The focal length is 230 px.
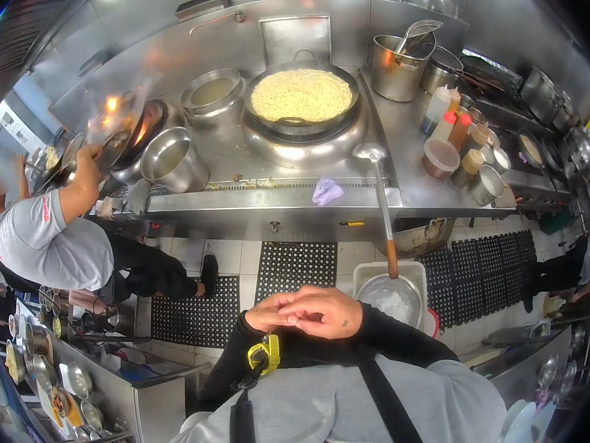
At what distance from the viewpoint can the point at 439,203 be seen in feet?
2.306

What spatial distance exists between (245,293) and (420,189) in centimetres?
116.4

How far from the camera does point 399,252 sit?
3.468 feet

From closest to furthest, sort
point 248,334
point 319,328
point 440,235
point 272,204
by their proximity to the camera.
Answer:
point 319,328 → point 248,334 → point 272,204 → point 440,235

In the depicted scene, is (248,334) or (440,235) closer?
(248,334)

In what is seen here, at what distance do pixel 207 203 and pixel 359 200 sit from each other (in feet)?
1.808

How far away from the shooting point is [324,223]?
1482 millimetres

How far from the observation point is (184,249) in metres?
1.568

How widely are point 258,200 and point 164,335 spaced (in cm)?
131.8

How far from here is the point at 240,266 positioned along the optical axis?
1470 mm

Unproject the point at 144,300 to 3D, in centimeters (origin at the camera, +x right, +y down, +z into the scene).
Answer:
(-114.0, 60.4, 138.2)

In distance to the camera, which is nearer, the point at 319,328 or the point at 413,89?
the point at 319,328

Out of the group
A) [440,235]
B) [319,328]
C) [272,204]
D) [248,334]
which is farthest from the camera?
[440,235]

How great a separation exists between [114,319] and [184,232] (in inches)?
32.63

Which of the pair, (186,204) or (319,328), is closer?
(319,328)

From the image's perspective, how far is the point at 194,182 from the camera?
818 millimetres

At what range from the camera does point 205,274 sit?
4.725 feet

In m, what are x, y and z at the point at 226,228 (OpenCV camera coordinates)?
(-0.479, 0.047, 1.554)

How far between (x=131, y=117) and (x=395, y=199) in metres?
1.273

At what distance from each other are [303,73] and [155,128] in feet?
2.492

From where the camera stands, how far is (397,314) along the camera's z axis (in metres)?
0.898

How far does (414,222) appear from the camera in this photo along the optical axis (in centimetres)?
116.3

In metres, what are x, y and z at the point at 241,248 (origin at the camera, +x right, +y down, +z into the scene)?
(-0.373, 0.190, 1.540)
